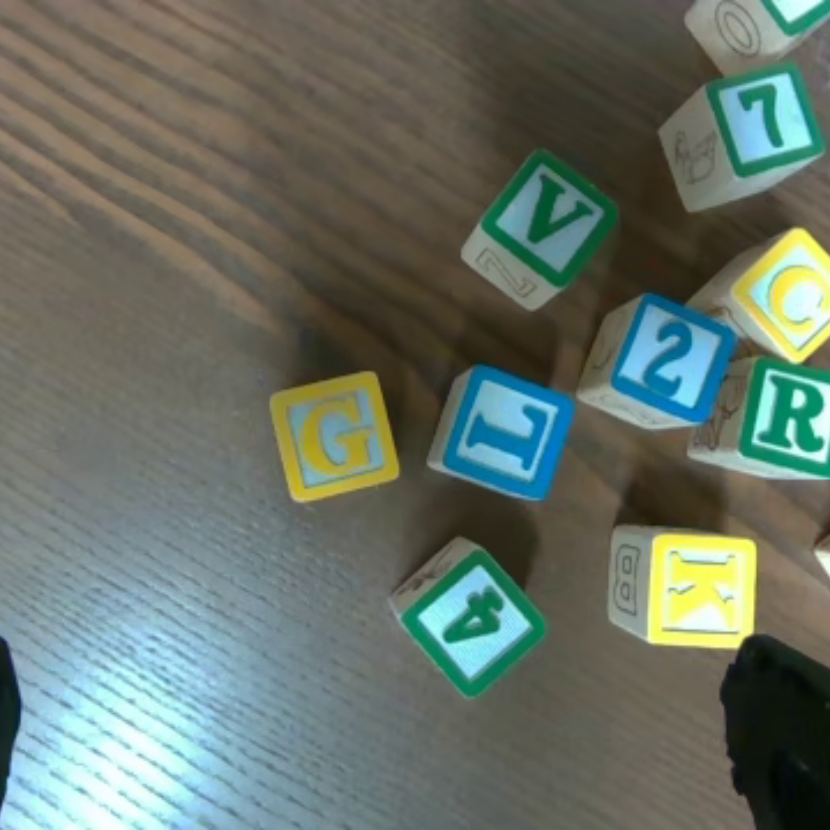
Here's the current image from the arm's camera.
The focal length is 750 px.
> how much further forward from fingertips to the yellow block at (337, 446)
4.2 inches
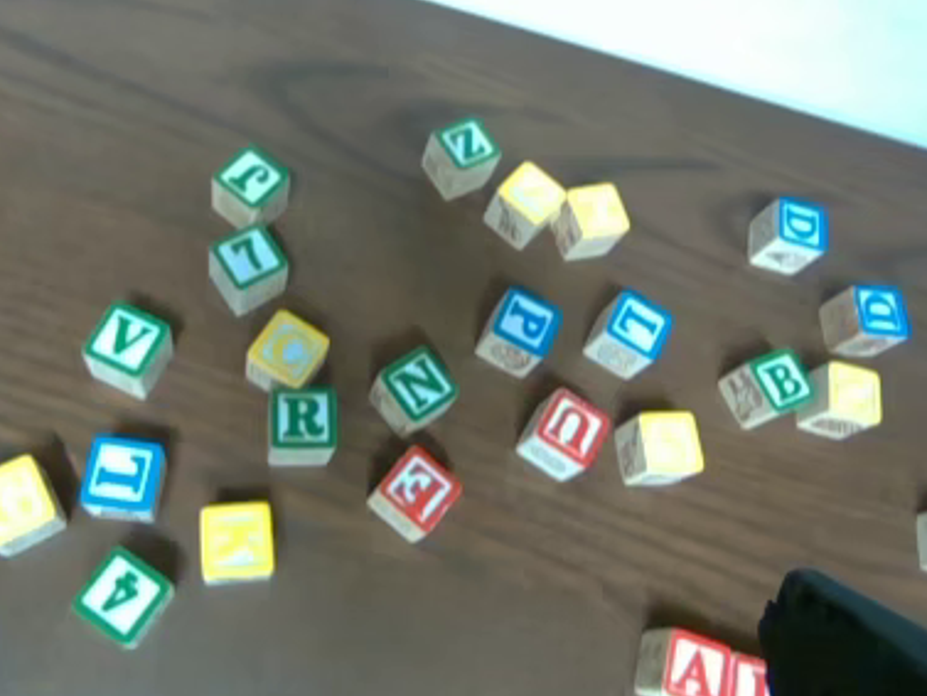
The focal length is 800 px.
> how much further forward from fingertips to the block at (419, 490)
8.9 inches
